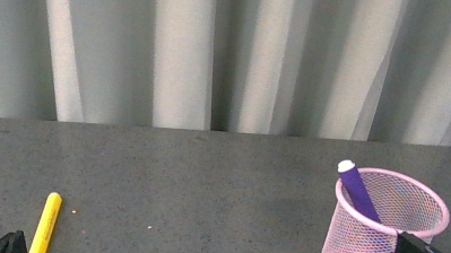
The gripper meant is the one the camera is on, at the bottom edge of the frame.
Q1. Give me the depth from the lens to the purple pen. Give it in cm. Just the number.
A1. 38.2

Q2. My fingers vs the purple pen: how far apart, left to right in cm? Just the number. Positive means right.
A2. 15.1

